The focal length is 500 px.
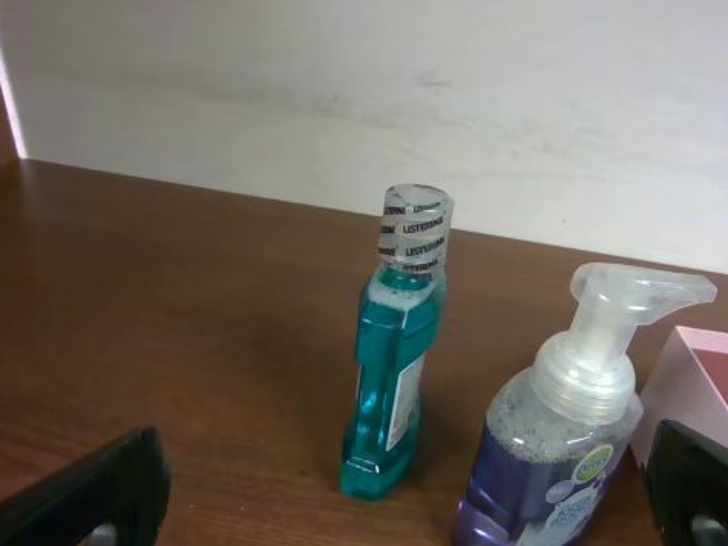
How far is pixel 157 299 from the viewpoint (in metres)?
0.44

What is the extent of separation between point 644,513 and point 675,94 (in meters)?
0.44

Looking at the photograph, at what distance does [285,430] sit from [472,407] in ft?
0.43

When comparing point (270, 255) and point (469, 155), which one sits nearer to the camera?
point (270, 255)

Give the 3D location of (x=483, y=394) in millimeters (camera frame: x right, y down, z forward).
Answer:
(90, 91, 365)

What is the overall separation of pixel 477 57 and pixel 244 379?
1.338 feet

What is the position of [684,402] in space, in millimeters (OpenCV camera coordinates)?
(190, 77, 275)

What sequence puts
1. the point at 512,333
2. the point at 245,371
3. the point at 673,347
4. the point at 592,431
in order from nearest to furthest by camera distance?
the point at 592,431 < the point at 673,347 < the point at 245,371 < the point at 512,333

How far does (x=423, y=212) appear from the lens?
8.57 inches

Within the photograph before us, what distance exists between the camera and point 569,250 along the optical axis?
599 mm

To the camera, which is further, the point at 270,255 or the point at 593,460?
the point at 270,255

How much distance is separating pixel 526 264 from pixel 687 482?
0.50 metres

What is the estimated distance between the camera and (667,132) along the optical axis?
523mm

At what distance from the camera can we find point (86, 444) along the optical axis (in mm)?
307

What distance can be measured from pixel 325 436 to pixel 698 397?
223mm

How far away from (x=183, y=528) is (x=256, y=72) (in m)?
0.48

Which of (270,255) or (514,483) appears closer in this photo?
(514,483)

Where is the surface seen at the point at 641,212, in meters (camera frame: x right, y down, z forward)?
(0.335, -0.073, 0.569)

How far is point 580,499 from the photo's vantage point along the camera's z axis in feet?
0.69

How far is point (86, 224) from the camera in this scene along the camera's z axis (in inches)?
21.80

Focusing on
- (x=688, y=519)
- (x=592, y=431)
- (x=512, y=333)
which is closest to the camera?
(x=688, y=519)

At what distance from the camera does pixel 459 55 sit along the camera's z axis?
1.747 feet

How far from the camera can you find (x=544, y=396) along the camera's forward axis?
0.20 metres
